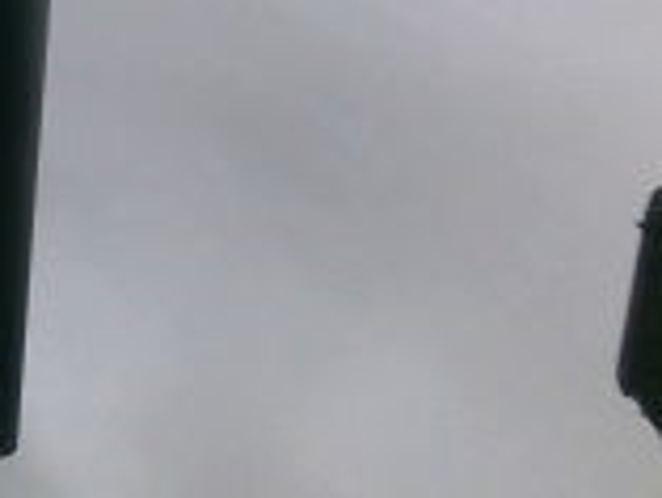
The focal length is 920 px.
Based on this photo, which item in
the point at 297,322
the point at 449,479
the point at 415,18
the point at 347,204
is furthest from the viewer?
the point at 415,18

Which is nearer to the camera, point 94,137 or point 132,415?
point 132,415

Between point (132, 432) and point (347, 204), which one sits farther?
point (347, 204)

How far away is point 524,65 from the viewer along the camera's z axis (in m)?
0.35

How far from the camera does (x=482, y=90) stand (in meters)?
0.34

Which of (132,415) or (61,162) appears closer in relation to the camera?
(132,415)

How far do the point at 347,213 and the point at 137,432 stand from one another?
0.10 meters

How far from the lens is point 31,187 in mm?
136

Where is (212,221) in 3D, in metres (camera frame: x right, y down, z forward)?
(-0.037, -0.008, 0.284)

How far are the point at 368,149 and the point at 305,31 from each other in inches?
3.49

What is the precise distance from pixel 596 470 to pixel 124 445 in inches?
4.09

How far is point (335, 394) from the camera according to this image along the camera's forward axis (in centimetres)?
23.4

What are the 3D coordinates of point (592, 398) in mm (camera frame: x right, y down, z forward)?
(58, 34, 236)

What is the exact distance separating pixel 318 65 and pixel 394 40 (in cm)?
3.5

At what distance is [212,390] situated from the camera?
233 millimetres

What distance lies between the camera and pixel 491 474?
21.9 cm

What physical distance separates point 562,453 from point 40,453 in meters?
0.12

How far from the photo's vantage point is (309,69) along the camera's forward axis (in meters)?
0.35

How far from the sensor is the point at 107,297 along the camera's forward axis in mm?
257

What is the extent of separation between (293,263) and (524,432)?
0.253ft

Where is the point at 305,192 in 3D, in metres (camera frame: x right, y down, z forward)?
(-0.009, -0.018, 0.296)

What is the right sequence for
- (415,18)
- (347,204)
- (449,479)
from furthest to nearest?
(415,18) → (347,204) → (449,479)

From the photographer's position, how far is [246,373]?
0.24 metres
